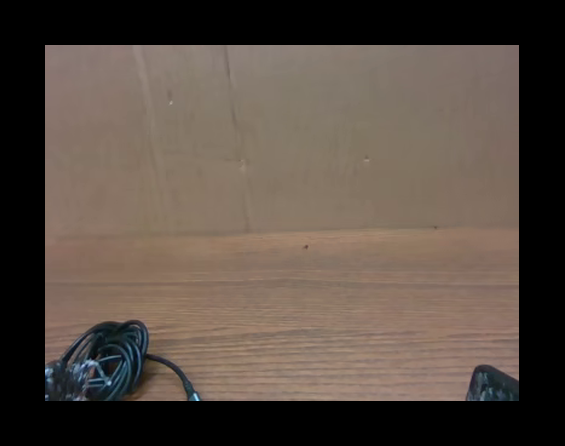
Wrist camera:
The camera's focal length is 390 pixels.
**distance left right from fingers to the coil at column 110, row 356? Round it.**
6 inches left.

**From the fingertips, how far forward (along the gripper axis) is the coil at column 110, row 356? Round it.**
~8 inches.

